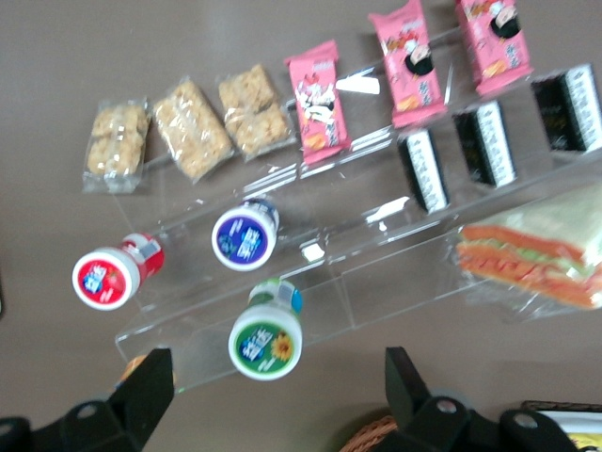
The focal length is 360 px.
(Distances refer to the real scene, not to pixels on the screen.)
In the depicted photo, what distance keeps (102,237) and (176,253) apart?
10.4 centimetres

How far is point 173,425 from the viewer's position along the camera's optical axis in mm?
553

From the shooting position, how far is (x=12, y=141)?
47.3 cm

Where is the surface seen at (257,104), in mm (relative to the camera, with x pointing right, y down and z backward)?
(-57, -144, -428)

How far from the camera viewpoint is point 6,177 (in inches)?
18.99

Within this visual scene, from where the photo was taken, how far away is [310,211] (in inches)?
18.77

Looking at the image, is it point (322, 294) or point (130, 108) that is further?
point (322, 294)

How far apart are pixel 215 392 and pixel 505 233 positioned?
1.505 feet

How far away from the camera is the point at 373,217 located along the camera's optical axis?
1.560ft

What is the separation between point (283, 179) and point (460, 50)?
0.864ft

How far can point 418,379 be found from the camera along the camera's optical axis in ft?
0.363

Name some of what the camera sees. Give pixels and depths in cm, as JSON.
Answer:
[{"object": "purple-lidded jar", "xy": [245, 234], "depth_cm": 31.3}]

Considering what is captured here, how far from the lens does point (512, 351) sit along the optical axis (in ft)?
1.678

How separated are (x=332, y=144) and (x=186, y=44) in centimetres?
22.4

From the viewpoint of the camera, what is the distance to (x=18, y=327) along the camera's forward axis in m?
0.526

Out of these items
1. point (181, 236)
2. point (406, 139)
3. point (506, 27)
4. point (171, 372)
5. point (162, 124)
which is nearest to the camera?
point (171, 372)

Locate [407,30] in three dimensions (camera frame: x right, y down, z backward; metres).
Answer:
(0.106, -0.202, -0.370)

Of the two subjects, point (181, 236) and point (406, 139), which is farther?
point (181, 236)
